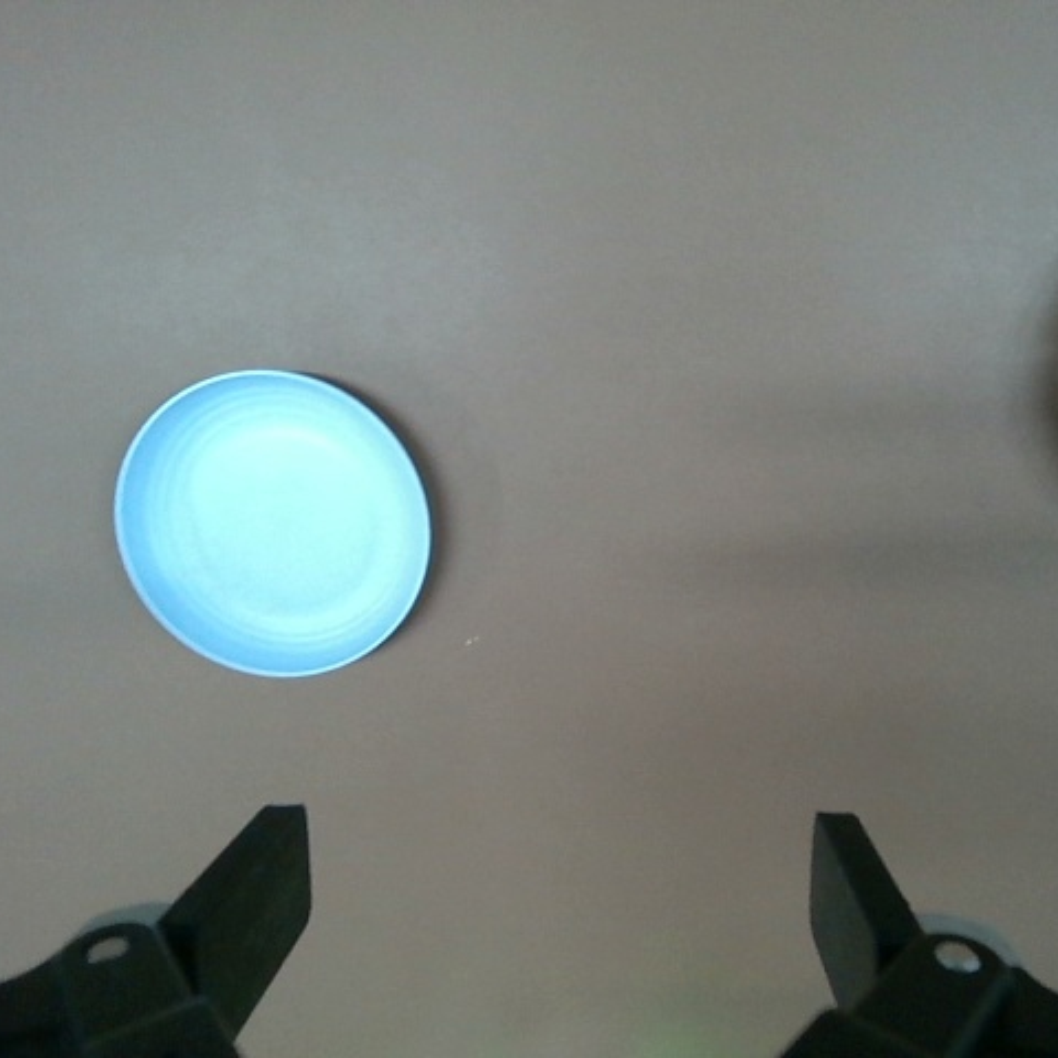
**Question:** The blue plate at (272, 523) width? No need to be exact.
**Answer:** Around 201 mm.

**Question:** Depth to the blue plate at (272, 523), please. No need to be exact.
**Answer:** Around 562 mm.

